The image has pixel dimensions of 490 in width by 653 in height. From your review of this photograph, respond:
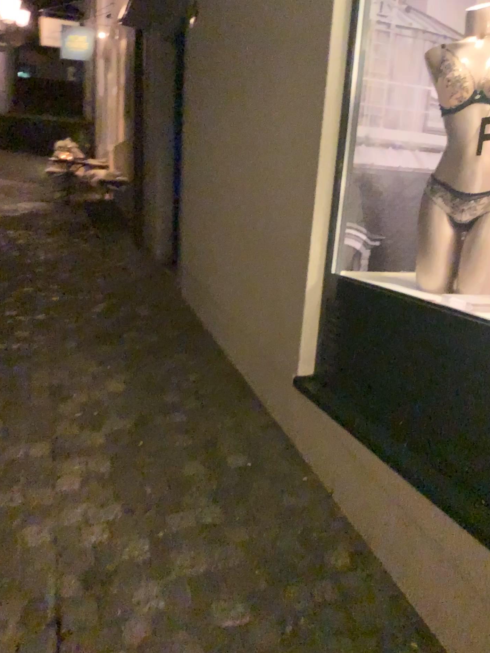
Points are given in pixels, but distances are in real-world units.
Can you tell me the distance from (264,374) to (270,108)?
1265mm

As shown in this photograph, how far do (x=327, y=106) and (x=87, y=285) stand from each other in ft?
9.83

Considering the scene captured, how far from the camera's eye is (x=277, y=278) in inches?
99.3

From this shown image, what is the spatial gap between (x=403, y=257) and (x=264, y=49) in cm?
122

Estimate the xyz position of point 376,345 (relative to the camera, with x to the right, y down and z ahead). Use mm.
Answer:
(461, 67, 1942)

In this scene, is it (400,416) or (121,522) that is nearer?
(400,416)

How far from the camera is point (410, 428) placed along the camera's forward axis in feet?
5.68

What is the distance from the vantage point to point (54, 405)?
2699 millimetres

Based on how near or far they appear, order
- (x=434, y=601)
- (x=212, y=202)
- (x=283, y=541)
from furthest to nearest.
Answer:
(x=212, y=202), (x=283, y=541), (x=434, y=601)

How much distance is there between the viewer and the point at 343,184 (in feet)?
7.33

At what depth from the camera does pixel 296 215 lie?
236 centimetres

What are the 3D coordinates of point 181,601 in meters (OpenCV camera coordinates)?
(-0.18, 0.80, 1.62)

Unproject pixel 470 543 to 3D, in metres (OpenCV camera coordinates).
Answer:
(0.57, 0.55, 1.40)

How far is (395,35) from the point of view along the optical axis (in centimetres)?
221

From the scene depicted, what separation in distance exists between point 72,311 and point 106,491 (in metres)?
2.15

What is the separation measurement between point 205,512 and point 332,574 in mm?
501

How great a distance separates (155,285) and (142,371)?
173cm

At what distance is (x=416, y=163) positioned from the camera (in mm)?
2358

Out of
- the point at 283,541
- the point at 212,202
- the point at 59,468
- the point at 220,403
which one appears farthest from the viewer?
the point at 212,202

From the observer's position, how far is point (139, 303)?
4272mm

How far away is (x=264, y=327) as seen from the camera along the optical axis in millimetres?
2678

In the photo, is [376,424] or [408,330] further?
[376,424]
